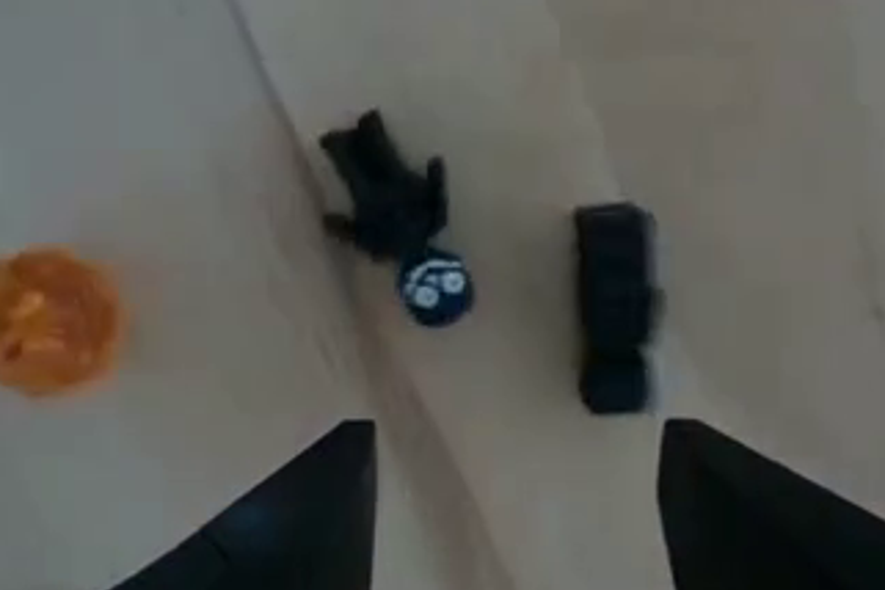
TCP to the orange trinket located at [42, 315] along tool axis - 3.4cm.
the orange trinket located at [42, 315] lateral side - Left.
